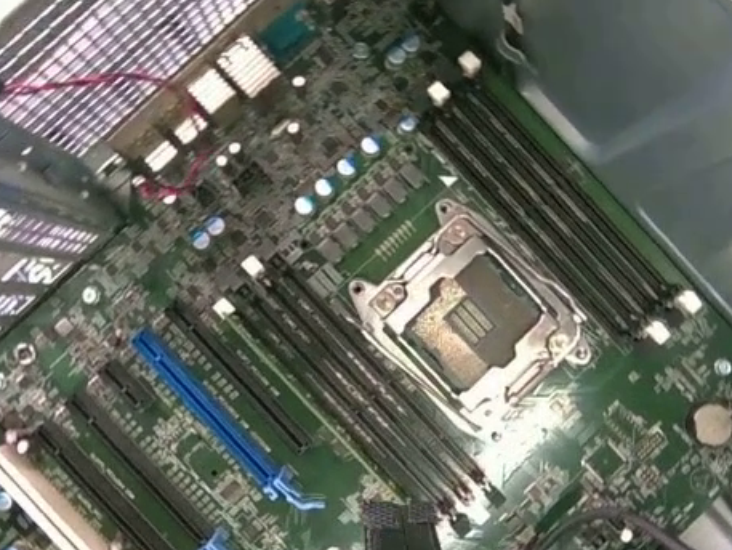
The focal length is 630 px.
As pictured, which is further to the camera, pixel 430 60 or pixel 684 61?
pixel 430 60

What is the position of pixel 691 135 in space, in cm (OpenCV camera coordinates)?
(11.8, -5.1, 22.8)

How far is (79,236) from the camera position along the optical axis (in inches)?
10.58

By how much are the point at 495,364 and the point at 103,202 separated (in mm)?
195

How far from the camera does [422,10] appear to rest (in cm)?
30.6

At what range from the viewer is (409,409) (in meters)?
0.293

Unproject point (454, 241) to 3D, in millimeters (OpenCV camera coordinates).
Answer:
(41, -16, 296)

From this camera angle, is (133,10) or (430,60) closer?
(133,10)

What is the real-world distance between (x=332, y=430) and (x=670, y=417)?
163 mm

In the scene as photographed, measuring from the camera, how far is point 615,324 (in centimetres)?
29.7

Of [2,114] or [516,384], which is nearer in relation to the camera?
[2,114]

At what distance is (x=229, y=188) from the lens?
11.79 inches

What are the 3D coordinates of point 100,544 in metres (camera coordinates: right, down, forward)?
(-0.122, 0.123, 0.284)

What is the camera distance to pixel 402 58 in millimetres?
299

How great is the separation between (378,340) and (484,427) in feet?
0.211

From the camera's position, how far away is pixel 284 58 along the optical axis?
30.3 cm

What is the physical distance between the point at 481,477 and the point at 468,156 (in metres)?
0.151

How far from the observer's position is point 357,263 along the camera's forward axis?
30.0 cm

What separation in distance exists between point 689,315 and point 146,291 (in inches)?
9.91

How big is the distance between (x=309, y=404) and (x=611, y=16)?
199mm

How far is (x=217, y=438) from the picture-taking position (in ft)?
0.963
